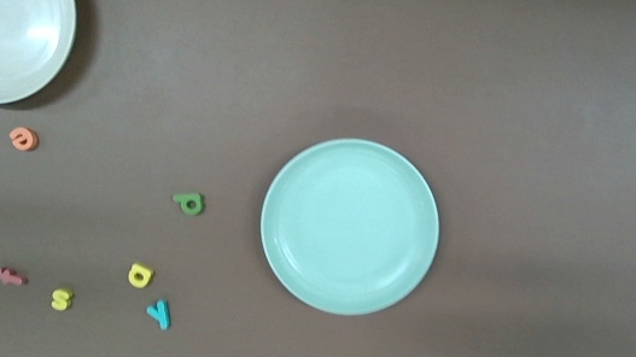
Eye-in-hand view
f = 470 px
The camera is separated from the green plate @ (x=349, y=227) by 54.5 centimeters.
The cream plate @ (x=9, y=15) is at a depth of 51.8 centimeters.
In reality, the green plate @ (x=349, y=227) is 20.1 centimeters wide.
